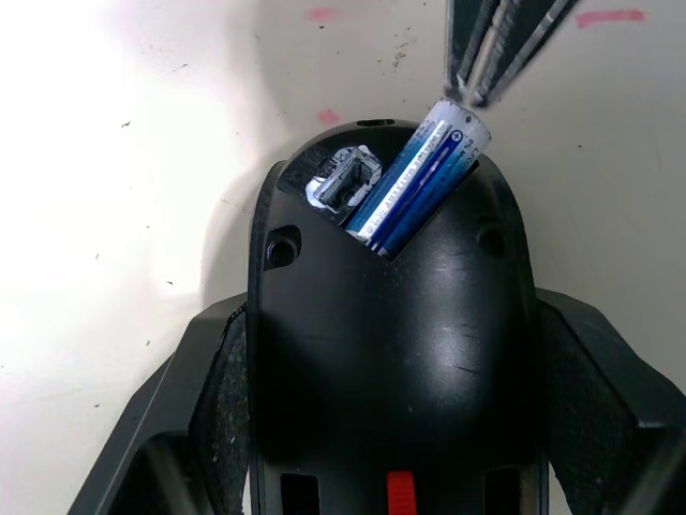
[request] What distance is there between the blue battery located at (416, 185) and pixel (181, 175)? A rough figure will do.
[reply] approximately 0.07 m
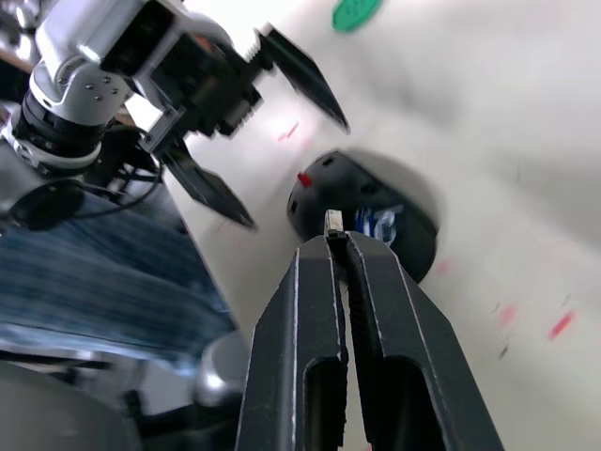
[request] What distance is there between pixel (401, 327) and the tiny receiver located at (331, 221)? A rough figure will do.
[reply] approximately 0.06 m
